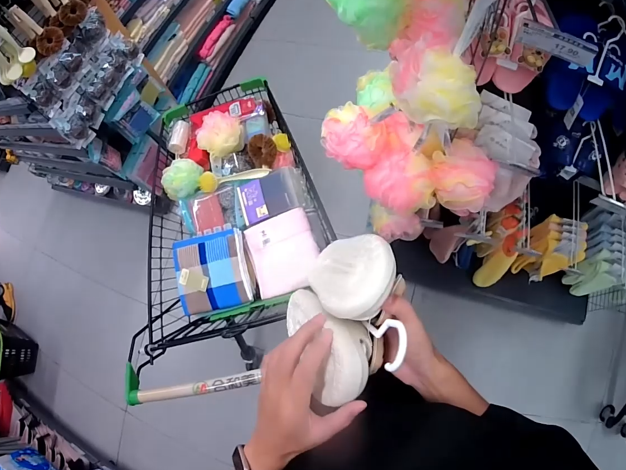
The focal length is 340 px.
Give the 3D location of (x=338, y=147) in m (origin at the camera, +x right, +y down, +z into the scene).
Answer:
(0.046, -0.162, 0.619)

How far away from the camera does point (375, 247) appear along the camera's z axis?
1.068 feet

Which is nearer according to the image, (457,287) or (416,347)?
(416,347)

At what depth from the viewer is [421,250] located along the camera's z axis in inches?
57.40

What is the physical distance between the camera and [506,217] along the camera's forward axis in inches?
42.70

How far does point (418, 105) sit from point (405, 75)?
0.044 metres

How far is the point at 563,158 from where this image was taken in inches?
28.55

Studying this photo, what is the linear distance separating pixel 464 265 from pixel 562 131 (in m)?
0.739

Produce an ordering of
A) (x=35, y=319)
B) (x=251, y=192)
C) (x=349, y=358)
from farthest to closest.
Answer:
(x=35, y=319), (x=251, y=192), (x=349, y=358)

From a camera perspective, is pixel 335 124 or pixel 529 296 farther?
pixel 529 296

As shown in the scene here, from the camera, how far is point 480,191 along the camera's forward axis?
0.553 m

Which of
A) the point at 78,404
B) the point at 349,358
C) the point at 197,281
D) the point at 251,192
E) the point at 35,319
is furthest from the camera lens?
the point at 35,319

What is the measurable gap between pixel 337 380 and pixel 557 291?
153.9 centimetres

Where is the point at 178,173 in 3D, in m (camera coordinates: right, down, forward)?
(-0.382, -0.178, 0.918)

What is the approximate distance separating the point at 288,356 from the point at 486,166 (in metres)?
0.476

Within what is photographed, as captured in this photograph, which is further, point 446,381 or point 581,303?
point 581,303

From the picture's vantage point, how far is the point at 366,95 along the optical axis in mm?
662

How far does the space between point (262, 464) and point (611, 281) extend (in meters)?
1.554

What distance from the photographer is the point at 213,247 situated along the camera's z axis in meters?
0.856

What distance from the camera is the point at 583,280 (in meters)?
1.182

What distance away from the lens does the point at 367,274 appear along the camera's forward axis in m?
0.313

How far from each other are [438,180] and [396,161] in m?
0.084

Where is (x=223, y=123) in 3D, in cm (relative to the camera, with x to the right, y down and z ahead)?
(-25.7, -32.2, 93.0)
